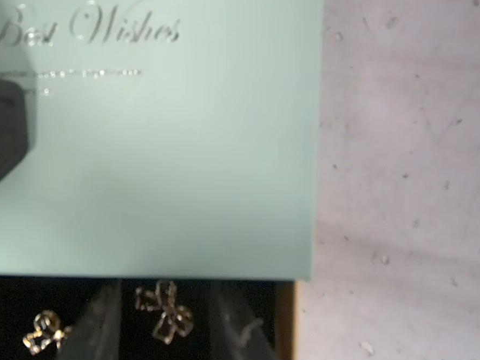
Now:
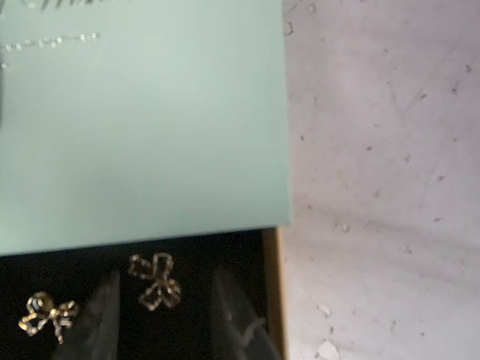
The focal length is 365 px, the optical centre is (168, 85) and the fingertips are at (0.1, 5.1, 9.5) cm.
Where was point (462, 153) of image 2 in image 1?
out of view
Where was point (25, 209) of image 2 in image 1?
[54, 232]
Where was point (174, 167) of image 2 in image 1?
[205, 202]
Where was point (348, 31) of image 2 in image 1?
[377, 57]
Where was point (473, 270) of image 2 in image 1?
out of view
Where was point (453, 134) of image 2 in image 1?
out of view
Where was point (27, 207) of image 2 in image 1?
[56, 230]
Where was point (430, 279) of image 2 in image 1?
out of view
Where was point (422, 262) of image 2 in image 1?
[470, 296]
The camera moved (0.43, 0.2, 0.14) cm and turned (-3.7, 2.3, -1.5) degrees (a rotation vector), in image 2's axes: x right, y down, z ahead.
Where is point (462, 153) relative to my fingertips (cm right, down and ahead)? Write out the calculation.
Same point in image 1: out of view, so can't triangulate
Depth by eye ≈ 10.8 cm
Right of the camera = (x - centre x) * depth / focal length = (462 - 168) * 10.8 / 365 = 8.7 cm
Down from the camera = (y - centre y) * depth / focal length = (153 - 85) * 10.8 / 365 = 2.0 cm
From the fingertips = (right, down, depth) - fingertips = (8.7, 2.0, 10.8) - (0.1, 5.1, 9.5) = (8.6, -3.1, 1.3) cm
Between the fingers? no
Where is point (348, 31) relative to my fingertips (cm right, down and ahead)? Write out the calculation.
Same point in image 1: (377, 57)
Lens distortion: small
With the camera's turn undone = (377, 57) rotated by (3.7, -2.3, 1.5) degrees = (360, 39)
Disparity in x = 360 - 348 = 12 px
Pixels from centre = 360 - 168 = 192 px
Depth = (focal length * move right - pixels from centre * move ahead) / disparity = (365 * 0.43 - 192 * 0.14) / 12 = (156.95 - 26.88) / 12 = 130.07 / 12 = 10.8 cm
Right of the camera = (x - centre x) * depth / focal length = (348 - 168) * 10.8 / 365 = 5.3 cm
Down from the camera = (y - centre y) * depth / focal length = (31 - 85) * 10.8 / 365 = -1.6 cm
From the fingertips = (right, down, depth) - fingertips = (5.3, -1.6, 10.8) - (0.1, 5.1, 9.5) = (5.2, -6.7, 1.3) cm
Between the fingers? no
